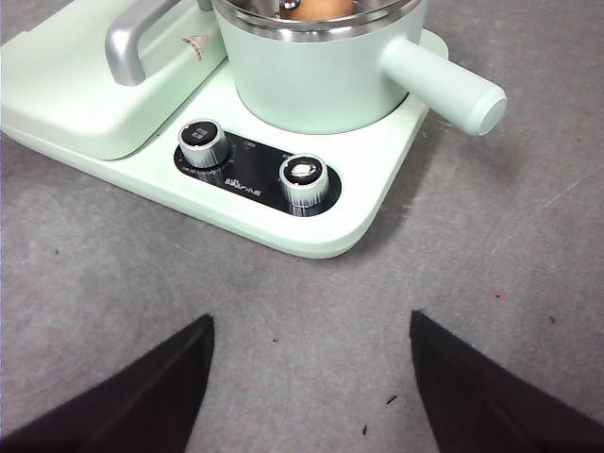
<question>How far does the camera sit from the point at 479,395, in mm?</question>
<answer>Around 79 mm</answer>
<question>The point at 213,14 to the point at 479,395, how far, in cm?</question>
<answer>Around 38.8 cm</answer>
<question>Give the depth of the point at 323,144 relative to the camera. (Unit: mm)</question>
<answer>Around 328 mm</answer>
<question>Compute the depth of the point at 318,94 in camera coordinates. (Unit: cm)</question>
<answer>Around 30.0 cm</answer>
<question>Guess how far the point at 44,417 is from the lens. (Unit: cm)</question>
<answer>Around 7.3 cm</answer>
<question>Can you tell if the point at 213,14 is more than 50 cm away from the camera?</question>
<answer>No</answer>
